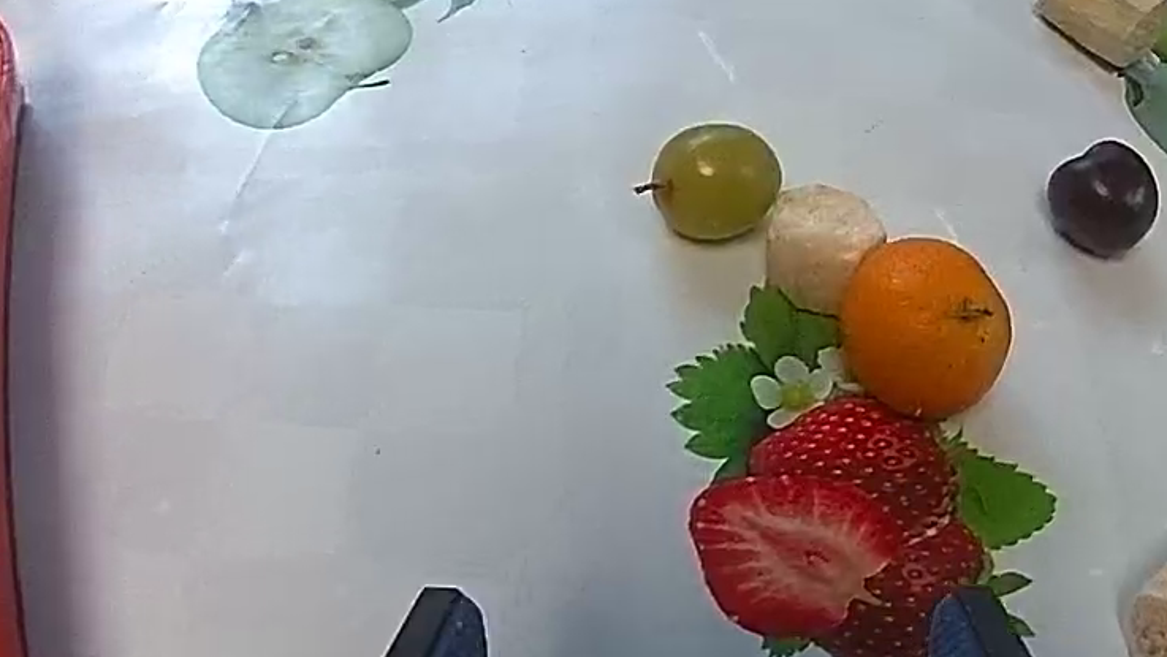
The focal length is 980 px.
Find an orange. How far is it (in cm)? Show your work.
Location: (925, 322)
Opposite edges: (924, 238), (924, 418)
Apparent size = 418 - 238 = 180 px
Real size: about 3.5 cm
Depth = focal length * real size / apparent size = 980 * 3.5 / 180 = 19.1 cm
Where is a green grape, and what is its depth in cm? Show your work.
Location: (714, 178)
Opposite edges: (663, 216), (769, 146)
Apparent size = sqrt((769 - 663)^2 + (216 - 146)^2) = 127 px
Real size: about 2.7 cm
Depth = focal length * real size / apparent size = 980 * 2.7 / 127 = 20.8 cm
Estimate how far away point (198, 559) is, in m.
0.166
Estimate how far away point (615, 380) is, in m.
0.197
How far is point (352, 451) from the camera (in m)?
0.182
